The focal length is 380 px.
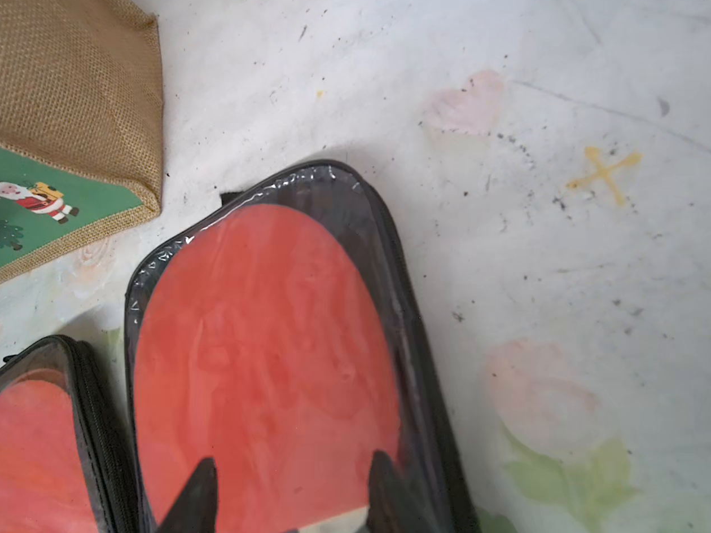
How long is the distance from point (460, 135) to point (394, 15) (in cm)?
8.7

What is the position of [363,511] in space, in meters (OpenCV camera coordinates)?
(0.002, 0.091, 0.158)

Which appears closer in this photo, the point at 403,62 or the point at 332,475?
the point at 332,475

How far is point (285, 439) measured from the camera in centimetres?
17.2

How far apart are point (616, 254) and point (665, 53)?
0.082 m

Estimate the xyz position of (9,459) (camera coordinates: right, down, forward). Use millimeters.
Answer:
(-223, 118, 212)

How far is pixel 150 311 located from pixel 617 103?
0.827 ft

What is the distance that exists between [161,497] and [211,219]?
0.462 ft

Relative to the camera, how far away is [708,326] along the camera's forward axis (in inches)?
6.19

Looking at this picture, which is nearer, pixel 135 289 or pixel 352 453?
pixel 352 453

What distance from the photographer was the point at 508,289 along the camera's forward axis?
0.582 feet

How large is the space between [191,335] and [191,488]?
135mm

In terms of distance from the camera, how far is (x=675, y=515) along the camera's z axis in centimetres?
14.9

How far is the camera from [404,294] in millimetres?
174

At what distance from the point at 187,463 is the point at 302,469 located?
2.56 inches

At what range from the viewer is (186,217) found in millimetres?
247

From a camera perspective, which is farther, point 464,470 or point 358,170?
point 358,170

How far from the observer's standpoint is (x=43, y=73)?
182 millimetres

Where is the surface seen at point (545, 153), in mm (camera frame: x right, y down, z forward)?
(82, -47, 185)

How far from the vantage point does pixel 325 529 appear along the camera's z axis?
0.528 feet

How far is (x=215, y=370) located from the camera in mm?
190

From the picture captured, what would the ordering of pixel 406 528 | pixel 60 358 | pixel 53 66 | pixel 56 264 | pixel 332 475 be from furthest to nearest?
pixel 56 264, pixel 60 358, pixel 53 66, pixel 332 475, pixel 406 528

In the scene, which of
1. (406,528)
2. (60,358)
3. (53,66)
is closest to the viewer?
(406,528)
